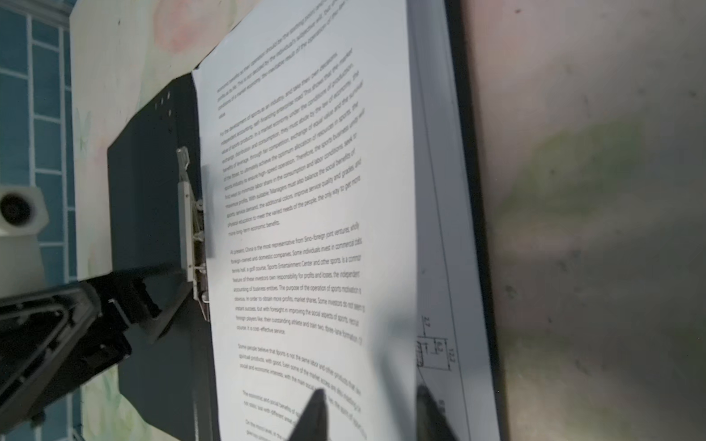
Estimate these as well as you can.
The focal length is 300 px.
(1) Estimate how far from the lens the line drawing located at (x=440, y=353) is. Reply in plain English.
Solution: 12.5 centimeters or so.
(2) Estimate how far from the lens pixel (x=580, y=199) is. Reply in plain English.
Solution: 10.0 centimeters or so.
(3) Estimate how far from the lens pixel (x=690, y=271) is. Reply in plain English.
Solution: 8.3 centimeters or so.
(4) Estimate how far from the lens the metal spine clip located at (x=190, y=228) is. Reply in plain English.
Solution: 25.1 centimeters or so.
(5) Estimate how far from the lens pixel (x=77, y=143) is. Reply in plain English.
Solution: 54.6 centimeters or so.
(6) Estimate how far from the lens pixel (x=705, y=380) is. Reply in plain English.
Solution: 8.0 centimeters or so.
